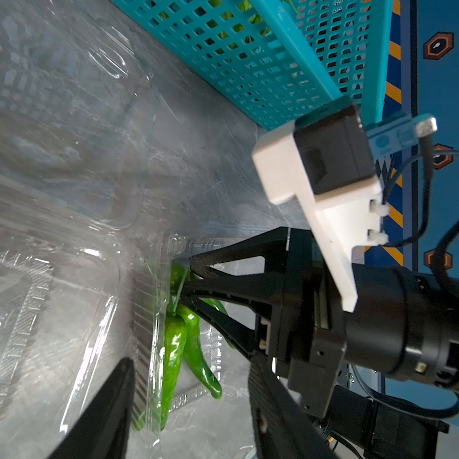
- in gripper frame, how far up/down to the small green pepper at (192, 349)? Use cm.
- down by 10 centimetres
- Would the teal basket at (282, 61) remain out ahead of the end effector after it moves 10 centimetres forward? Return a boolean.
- true
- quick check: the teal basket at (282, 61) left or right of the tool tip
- right
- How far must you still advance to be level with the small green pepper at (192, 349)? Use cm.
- 9 centimetres
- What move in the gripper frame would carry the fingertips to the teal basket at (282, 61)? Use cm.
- right by 6 centimetres; up by 10 centimetres; forward by 14 centimetres
